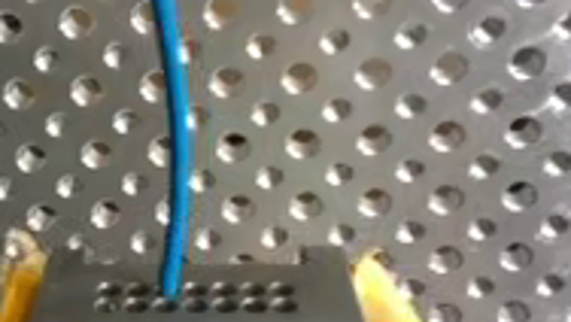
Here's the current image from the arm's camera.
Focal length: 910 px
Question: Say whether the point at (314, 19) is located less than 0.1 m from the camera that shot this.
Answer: nope

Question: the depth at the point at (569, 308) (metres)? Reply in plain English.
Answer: The depth is 0.290 m.

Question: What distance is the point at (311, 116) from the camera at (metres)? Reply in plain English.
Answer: Roughly 0.260 m from the viewpoint.

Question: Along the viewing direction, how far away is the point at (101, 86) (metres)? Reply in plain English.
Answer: About 0.255 m.

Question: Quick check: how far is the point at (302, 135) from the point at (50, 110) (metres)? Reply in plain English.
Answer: Close to 0.073 m.

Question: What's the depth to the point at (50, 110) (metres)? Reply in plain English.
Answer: The point at (50, 110) sits about 0.257 m away.

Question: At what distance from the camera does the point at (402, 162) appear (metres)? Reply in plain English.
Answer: Roughly 0.267 m from the viewpoint.

